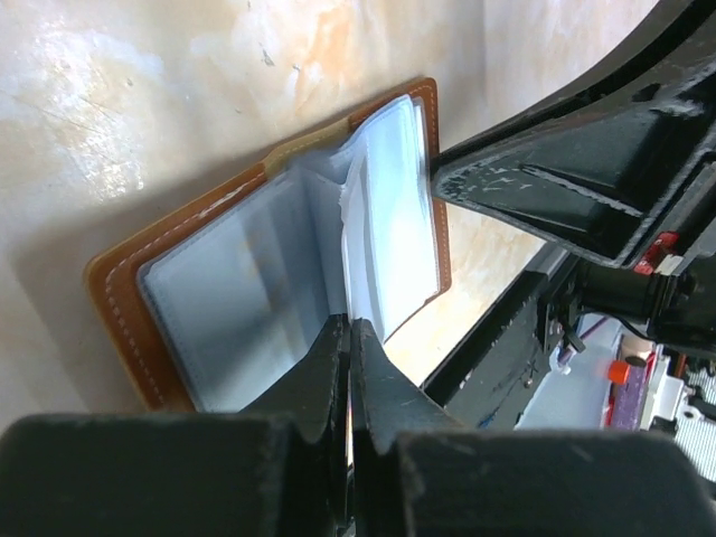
### Of the two, pixel (693, 210) and pixel (709, 323), which is closest to the camera?
pixel (693, 210)

### Which one is closer up, pixel (442, 335) or pixel (591, 156)?
pixel (591, 156)

### Which object, pixel (639, 150) or pixel (142, 94), has more distance to the camera?
pixel (639, 150)

### what depth is pixel (3, 332) at
10 centimetres

